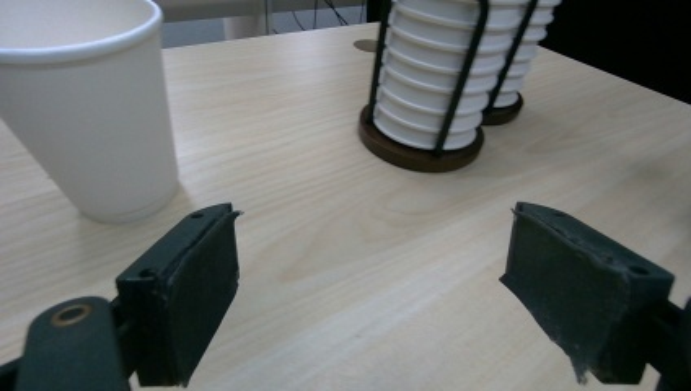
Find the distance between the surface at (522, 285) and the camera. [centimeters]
9.1 cm
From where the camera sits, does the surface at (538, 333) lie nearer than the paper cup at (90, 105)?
nope
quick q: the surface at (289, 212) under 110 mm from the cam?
nope
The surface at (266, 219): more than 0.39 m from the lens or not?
nope
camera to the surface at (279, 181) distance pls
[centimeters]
25.3 cm
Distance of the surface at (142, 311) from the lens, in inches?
2.5 in
